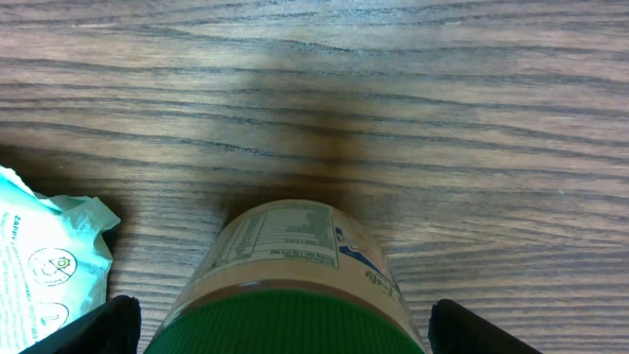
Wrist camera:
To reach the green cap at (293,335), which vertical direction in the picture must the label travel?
down
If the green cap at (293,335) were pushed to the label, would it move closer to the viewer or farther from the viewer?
farther
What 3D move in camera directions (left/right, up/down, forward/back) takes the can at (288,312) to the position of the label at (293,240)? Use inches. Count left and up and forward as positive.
[-0.1, 0.4, 1.0]
